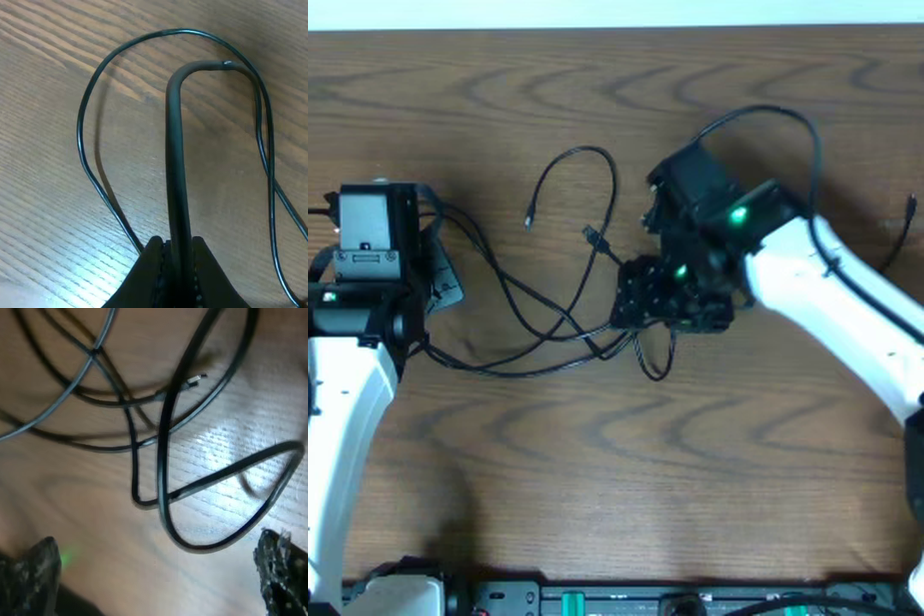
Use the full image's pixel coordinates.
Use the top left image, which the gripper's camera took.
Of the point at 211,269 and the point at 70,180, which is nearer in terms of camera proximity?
the point at 211,269

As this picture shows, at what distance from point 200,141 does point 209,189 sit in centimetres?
4.2

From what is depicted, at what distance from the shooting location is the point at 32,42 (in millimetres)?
262

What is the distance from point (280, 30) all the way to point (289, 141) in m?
0.11

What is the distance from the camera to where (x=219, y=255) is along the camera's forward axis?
23.0cm

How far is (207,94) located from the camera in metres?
0.25

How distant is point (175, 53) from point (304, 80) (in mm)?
121

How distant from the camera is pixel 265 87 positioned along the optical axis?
0.24 metres

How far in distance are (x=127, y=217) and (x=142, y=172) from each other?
4.0 cm

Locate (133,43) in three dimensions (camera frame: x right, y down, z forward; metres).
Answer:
(-0.019, -0.100, 0.255)

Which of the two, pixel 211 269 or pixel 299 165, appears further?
pixel 299 165

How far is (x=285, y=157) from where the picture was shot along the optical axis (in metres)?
0.24

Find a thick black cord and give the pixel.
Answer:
(175,154)

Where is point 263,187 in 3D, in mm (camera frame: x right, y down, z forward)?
(95, 29, 234)

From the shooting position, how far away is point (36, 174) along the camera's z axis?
0.25 metres

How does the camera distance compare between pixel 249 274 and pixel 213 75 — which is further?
pixel 213 75

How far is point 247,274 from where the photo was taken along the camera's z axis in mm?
227

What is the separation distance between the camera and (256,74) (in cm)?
24.6
